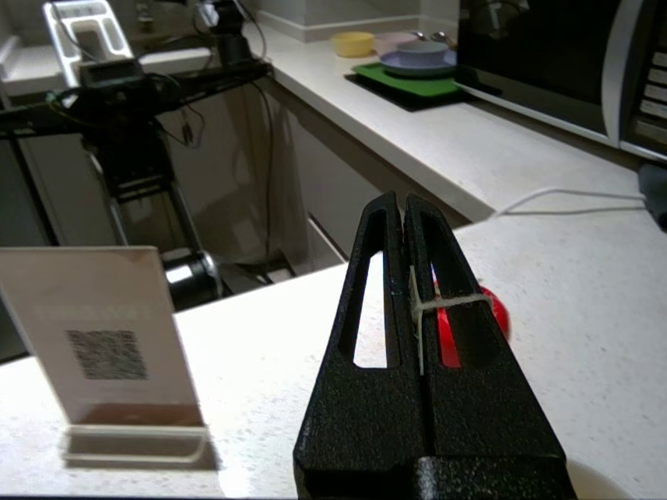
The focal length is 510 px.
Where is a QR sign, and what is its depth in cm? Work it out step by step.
Location: (106, 349)
Opposite edges: (75, 355), (141, 355)
Size in the image = 141 - 75 = 66 px
Physical size: about 4.4 cm
Depth = focal length * physical size / size in the image = 510 * 4.4 / 66 = 34.0 cm
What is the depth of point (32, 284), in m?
0.296
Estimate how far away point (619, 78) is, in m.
0.638
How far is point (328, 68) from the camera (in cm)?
126.1
